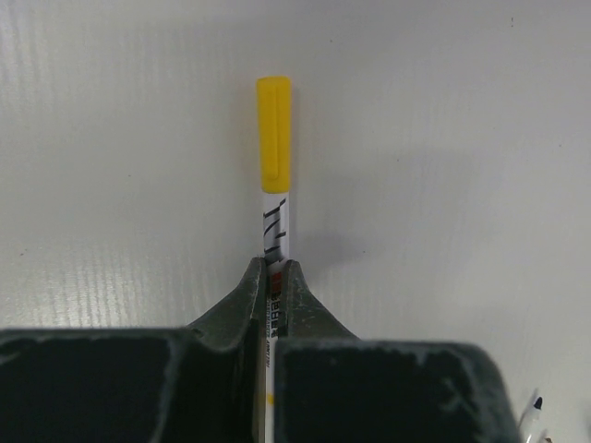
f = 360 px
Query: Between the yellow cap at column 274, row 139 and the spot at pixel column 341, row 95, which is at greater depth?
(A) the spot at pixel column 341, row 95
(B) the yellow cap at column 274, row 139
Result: A
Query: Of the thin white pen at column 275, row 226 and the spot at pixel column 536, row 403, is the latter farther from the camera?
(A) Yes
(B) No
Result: A
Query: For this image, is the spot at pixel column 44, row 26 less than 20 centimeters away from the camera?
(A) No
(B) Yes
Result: B
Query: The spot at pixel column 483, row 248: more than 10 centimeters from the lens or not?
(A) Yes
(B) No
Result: A
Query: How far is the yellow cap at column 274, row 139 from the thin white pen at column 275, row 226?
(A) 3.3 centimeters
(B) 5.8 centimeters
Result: A
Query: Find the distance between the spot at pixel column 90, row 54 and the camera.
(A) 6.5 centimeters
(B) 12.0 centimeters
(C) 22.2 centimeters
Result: B
